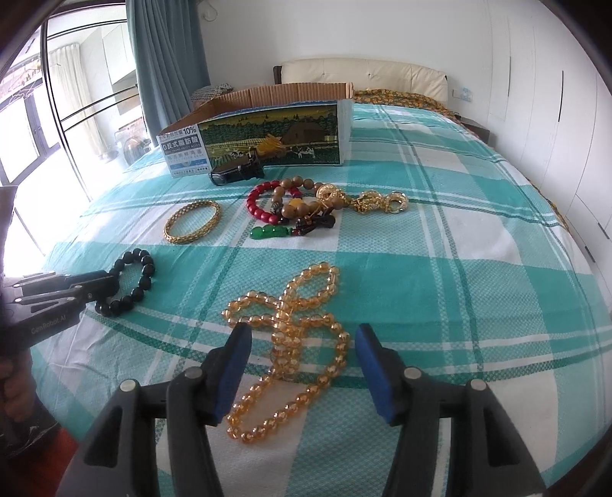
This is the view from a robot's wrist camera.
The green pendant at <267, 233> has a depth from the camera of 0.194 metres.
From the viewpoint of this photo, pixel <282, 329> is 0.129 metres away.
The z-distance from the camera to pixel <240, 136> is 0.265 metres.
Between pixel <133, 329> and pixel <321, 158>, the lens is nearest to pixel <133, 329>.
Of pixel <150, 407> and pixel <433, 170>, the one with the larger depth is pixel <433, 170>.
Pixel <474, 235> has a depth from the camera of 0.171 metres.
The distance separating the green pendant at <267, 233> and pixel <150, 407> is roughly 0.158 metres.
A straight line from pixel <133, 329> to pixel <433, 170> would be 0.368 metres long.
